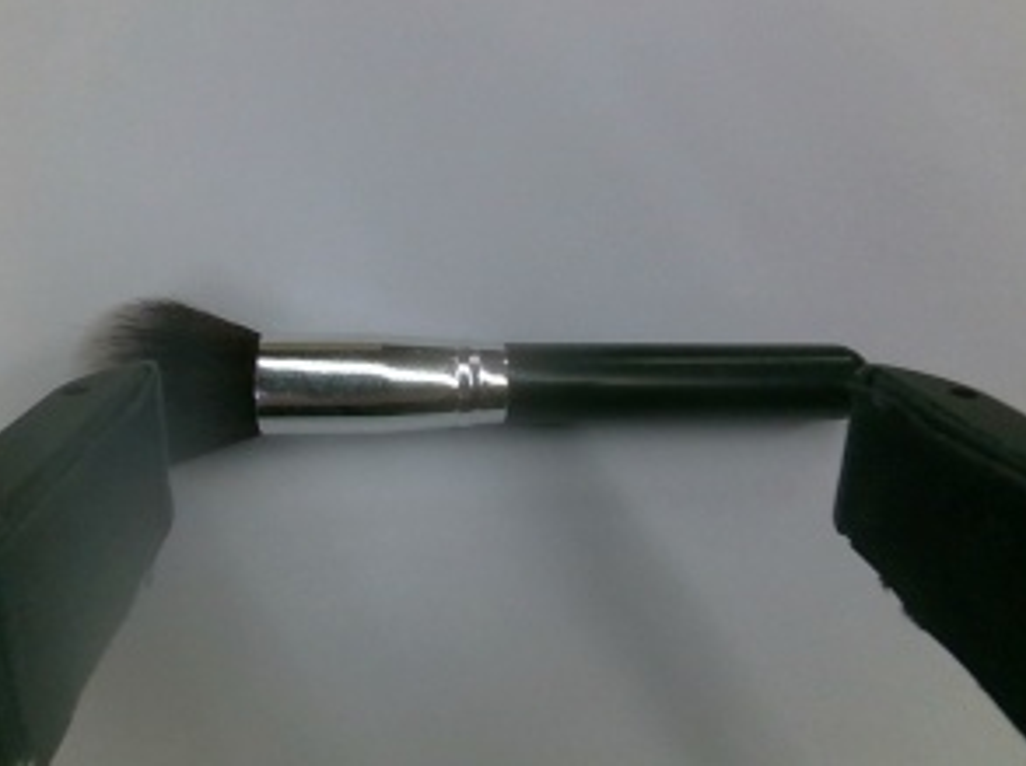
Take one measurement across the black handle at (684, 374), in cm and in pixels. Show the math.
Actual size ≈ 1.4 cm
Endpoints: (684, 348), (684, 414)
Size in pixels = 414 - 348 = 66 px
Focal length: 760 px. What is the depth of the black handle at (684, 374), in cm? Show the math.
Distance = focal length * actual size / size in pixels = 760 * 1.4 / 66 = 16.1 cm
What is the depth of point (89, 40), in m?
0.188
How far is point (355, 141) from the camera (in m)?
0.183
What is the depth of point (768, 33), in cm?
19.2
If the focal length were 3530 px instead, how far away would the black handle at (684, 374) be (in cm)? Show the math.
Distance = focal length * actual size / size in pixels = 3530 * 1.4 / 66 = 74.9 cm
